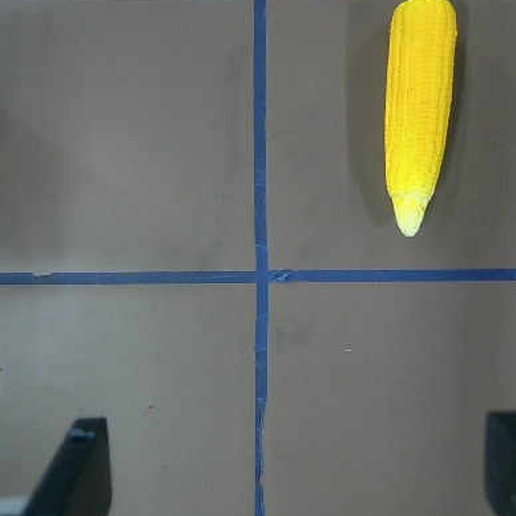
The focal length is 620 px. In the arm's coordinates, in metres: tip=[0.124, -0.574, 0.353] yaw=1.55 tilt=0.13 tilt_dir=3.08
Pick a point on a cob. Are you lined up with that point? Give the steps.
Cob: at (423, 31)
Spot straight below the gripper: (264, 287)
Error right in the picture ≈ 0.121 m
Error up in the picture ≈ 0.195 m
Picture right, in the arm's axes = (cos(yaw), sin(yaw)) = (cos(1.55), sin(1.55)) = (0.021, 1.000)
Picture up, in the arm's axes = (-sin(yaw), cos(yaw)) = (-1.000, 0.021)
Move = error right × picture right + error up × picture up = 0.121 × (0.021, 1.000) + 0.195 × (-1.000, 0.021) = (-0.192, 0.125) m
Target = tip + move = (0.124, -0.574) + (-0.192, 0.125) = (-0.068, -0.449) m
Distance to move = √((-0.192)² + 0.125²) = 0.229 m
Lined up (within 0.02 m)? 0.229 ≥ 0.02, so no
